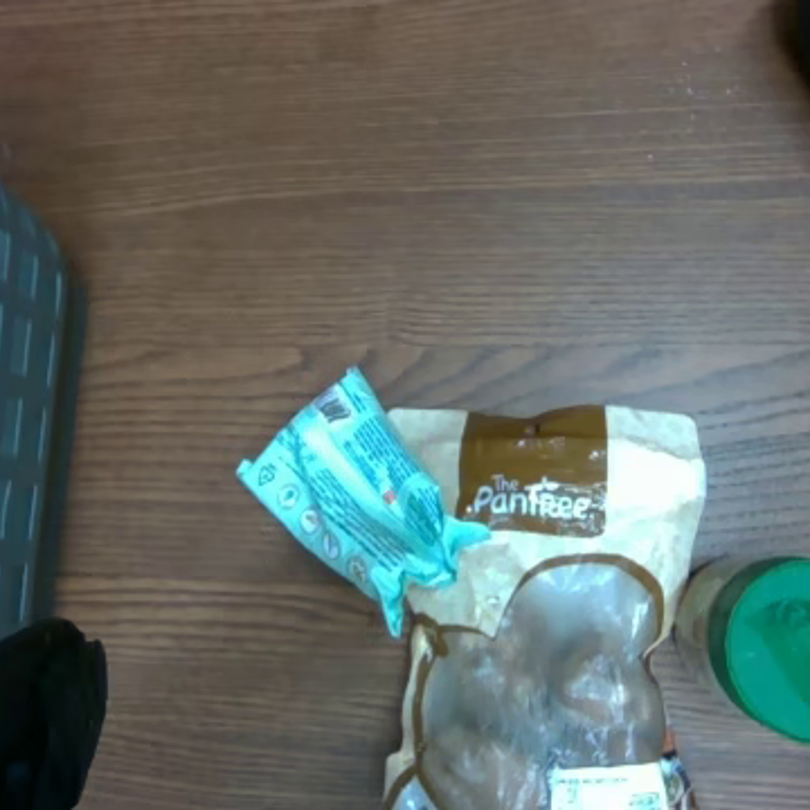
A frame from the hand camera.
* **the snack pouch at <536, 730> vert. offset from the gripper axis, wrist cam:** 18.7cm down
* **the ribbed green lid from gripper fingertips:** 21.8cm
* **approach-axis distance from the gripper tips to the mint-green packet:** 21.8cm
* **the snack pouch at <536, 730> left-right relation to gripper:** Right
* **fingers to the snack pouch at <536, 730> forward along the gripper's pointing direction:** 14.6cm
